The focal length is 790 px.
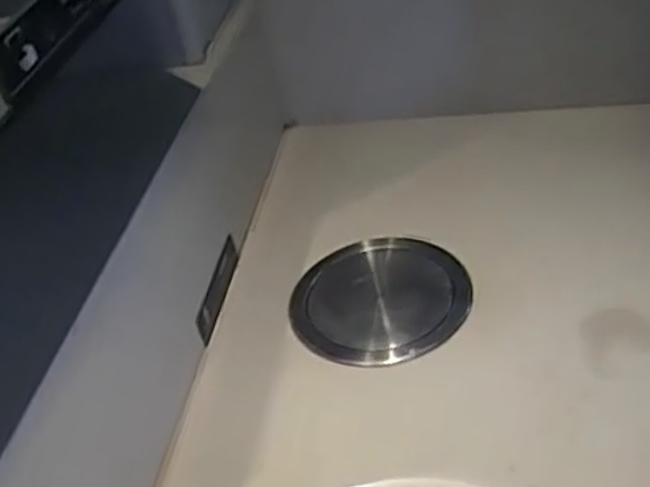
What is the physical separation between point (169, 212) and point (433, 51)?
1.608 feet

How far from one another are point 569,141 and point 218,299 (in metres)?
0.513

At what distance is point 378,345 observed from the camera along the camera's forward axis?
801 millimetres

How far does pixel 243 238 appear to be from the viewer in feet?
3.098

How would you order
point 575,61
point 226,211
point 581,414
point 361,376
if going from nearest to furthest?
point 581,414 → point 361,376 → point 226,211 → point 575,61

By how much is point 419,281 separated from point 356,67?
1.462 feet

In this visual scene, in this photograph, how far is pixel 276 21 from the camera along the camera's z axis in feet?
3.631

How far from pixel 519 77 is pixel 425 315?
0.529 metres

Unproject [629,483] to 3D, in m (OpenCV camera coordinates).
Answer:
(0.256, 0.201, 0.633)

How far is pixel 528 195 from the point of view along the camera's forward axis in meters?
1.049

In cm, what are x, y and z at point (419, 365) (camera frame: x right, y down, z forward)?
(9.4, 12.0, 76.2)

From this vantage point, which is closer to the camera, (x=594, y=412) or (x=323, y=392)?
(x=594, y=412)

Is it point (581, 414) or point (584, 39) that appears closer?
point (581, 414)

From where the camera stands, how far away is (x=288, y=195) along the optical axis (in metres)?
1.016

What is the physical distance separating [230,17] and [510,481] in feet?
2.427

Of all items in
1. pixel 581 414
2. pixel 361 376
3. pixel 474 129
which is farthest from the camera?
pixel 474 129

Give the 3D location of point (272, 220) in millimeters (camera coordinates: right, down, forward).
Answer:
(-64, -27, 1002)

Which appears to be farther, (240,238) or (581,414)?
(240,238)

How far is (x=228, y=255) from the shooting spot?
0.916 metres

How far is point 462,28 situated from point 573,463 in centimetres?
65.4

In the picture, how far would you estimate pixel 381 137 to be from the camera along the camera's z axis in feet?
3.439

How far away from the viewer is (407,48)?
1.136m

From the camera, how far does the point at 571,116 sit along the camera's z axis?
3.440ft
